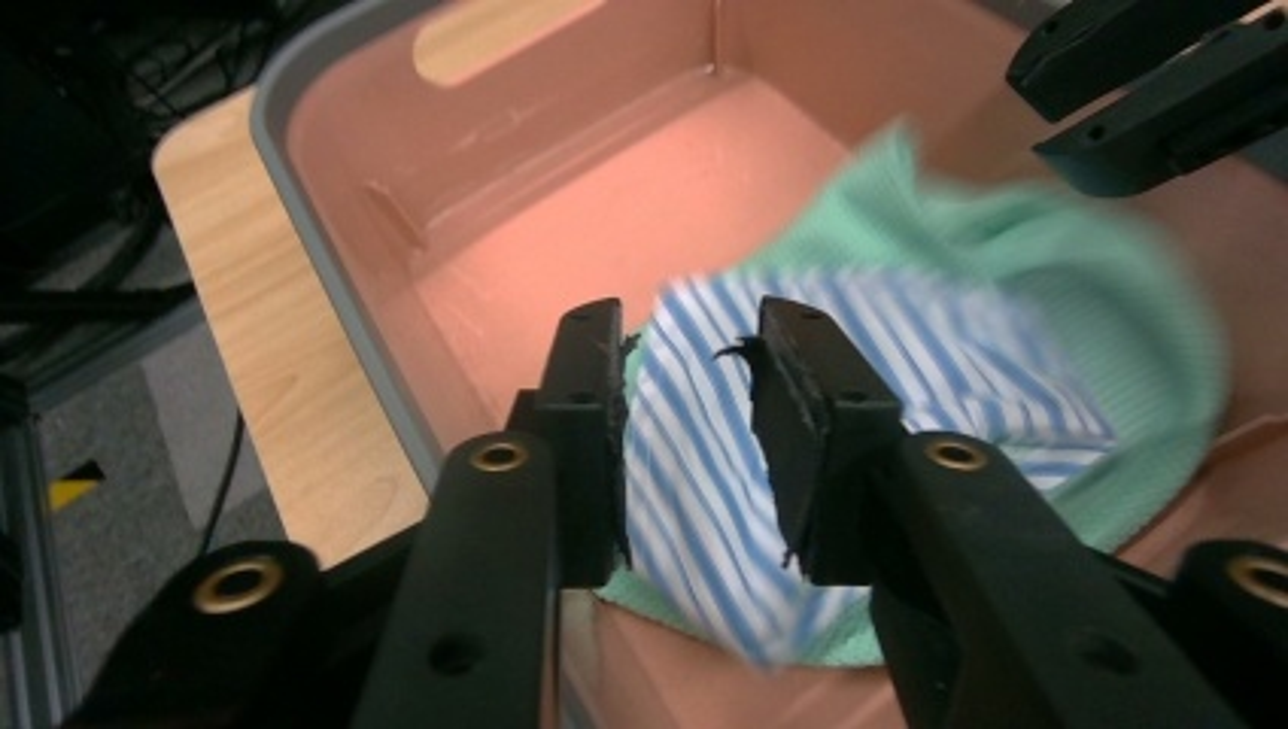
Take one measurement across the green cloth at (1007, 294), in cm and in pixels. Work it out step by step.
True size ~ 13.5 cm
Opposite edges: (849, 167), (1204, 452)
Apparent size = sqrt((1204 - 849)**2 + (452 - 167)**2) = 455 px
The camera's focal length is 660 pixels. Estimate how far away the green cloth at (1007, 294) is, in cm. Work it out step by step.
Distance = focal length * true size / apparent size = 660 * 13.5 / 455 = 19.6 cm
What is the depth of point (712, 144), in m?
0.28
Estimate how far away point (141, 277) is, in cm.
120.0
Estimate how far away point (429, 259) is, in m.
0.27
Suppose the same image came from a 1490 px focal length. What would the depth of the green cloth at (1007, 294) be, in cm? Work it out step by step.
Distance = focal length * true size / apparent size = 1490 * 13.5 / 455 = 44.2 cm
